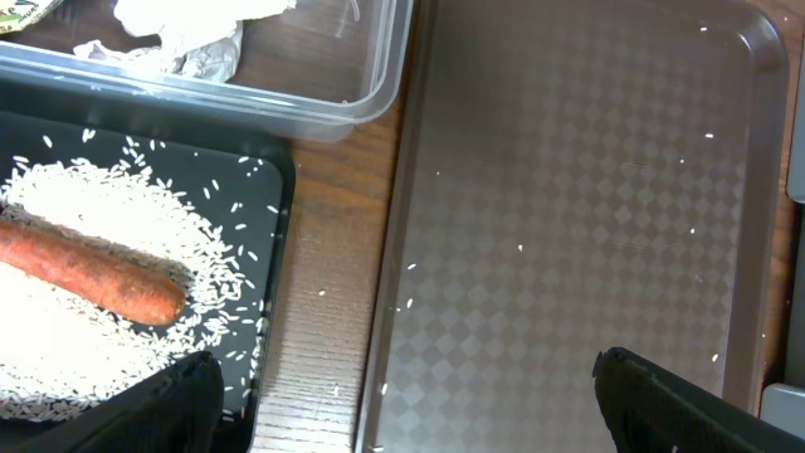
Q: Left of the end effector or right of it, where's the black tray at pixel (x=48, y=111)?
A: Measured against the claw, the black tray at pixel (x=48, y=111) lies left.
Q: In the robot's wrist image, does the tool tip move up or down to aim at the black tray at pixel (x=48, y=111)?
A: Seen from the hand camera, aiming at the black tray at pixel (x=48, y=111) calls for a shift up.
